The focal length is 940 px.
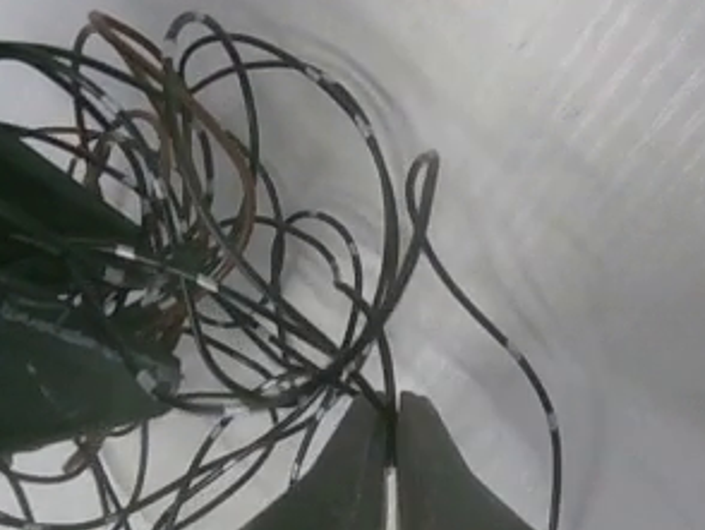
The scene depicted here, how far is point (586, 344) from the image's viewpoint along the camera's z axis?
15.6cm

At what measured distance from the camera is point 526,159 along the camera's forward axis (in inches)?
6.35

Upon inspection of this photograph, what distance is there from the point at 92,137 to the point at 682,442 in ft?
0.463

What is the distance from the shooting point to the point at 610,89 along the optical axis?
0.501 ft

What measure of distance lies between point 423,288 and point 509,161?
2.8 cm

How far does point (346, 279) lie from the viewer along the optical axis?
0.183 metres

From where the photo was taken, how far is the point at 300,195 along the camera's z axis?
0.189m

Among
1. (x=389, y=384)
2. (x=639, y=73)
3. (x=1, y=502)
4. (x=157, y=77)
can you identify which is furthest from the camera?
(x=1, y=502)

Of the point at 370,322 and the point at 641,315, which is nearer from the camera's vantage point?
the point at 641,315

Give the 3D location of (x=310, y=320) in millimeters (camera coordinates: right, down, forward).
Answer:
(-8, 11, 188)

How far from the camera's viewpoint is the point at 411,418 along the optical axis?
134 millimetres

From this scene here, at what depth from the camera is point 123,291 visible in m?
0.177

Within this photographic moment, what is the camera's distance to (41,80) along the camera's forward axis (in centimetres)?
23.1

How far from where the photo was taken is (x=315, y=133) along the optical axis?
0.187 meters

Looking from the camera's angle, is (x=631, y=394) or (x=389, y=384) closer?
(x=631, y=394)

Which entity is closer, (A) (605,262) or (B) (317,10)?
(A) (605,262)

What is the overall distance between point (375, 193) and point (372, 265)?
0.045 feet

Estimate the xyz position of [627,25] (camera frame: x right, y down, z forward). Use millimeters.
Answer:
(44, -38, 151)

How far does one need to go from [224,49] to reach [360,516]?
128 mm

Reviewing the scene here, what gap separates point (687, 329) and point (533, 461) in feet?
0.117

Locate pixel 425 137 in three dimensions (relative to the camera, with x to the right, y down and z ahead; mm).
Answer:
(14, -23, 172)

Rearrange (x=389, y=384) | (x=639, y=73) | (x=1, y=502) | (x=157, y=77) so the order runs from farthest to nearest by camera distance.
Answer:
(x=1, y=502) → (x=157, y=77) → (x=389, y=384) → (x=639, y=73)

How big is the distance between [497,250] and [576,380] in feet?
0.087
